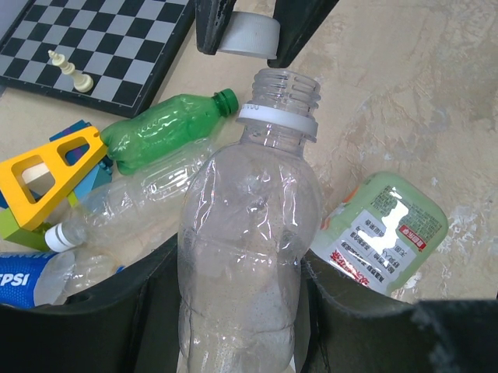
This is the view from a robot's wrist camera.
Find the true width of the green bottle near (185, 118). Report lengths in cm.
5.3

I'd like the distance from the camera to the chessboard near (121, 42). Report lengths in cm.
43.4

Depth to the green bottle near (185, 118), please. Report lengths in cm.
33.9

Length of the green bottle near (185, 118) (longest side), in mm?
159

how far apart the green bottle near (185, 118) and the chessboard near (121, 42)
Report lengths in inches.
7.9

